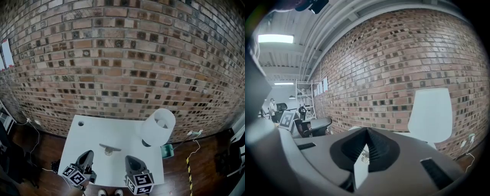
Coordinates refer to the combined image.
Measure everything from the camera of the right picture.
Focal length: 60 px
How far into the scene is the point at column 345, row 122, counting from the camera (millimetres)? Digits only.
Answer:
801
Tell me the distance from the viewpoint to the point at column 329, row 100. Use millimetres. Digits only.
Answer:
969
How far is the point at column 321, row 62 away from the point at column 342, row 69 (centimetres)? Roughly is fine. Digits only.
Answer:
114
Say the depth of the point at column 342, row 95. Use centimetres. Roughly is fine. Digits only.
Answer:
78
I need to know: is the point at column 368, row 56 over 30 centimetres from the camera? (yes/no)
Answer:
yes
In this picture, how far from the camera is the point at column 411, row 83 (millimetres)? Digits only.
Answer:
389
